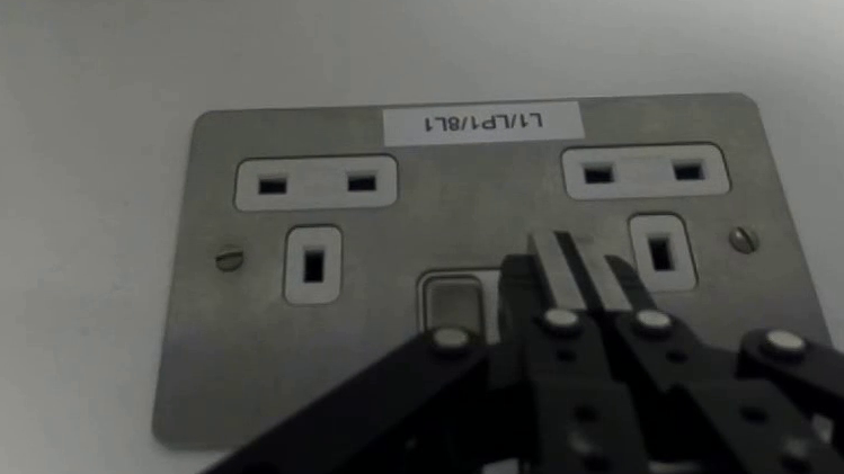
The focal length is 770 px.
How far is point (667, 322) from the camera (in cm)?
12.5
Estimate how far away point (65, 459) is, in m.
0.16
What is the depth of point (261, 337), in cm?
17.2
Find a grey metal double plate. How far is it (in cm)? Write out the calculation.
Position in the image: (259, 352)
Opposite edges: (173, 288), (777, 180)
Size in the image = √((777 - 173)² + (288 - 180)²) = 614 px
Actual size ≈ 14.9 cm
Distance = focal length × actual size / size in the image = 770 × 14.9 / 614 = 18.7 cm
